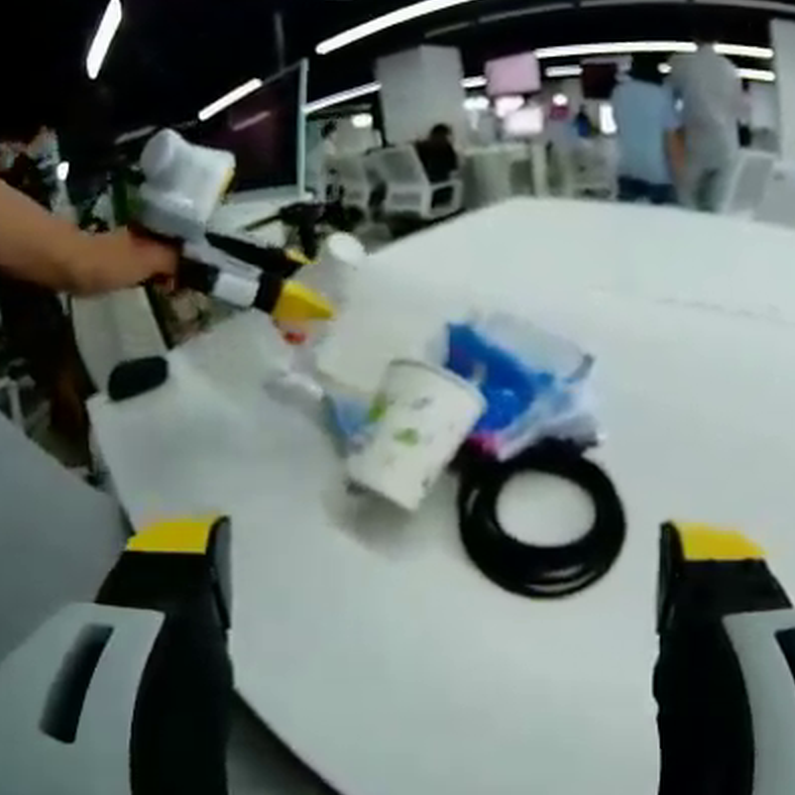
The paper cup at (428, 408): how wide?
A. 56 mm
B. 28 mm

A

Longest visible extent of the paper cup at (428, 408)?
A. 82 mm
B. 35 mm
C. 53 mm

A

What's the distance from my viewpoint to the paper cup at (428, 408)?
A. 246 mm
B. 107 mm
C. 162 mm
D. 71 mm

A

